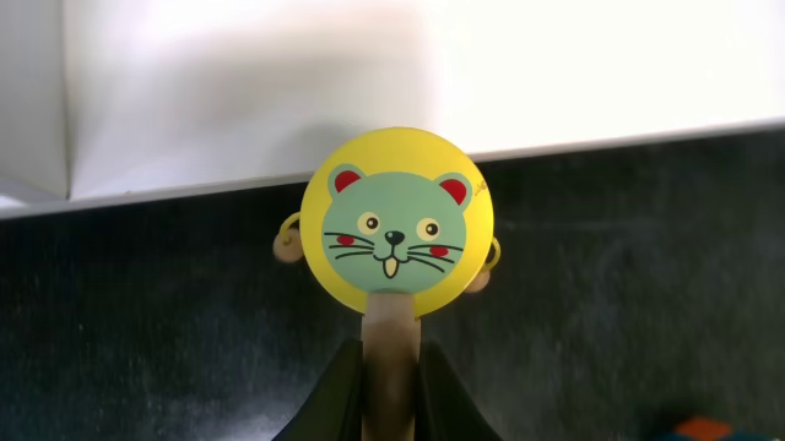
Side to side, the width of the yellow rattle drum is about 51 millimeters.
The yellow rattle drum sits 103 millimeters from the camera.
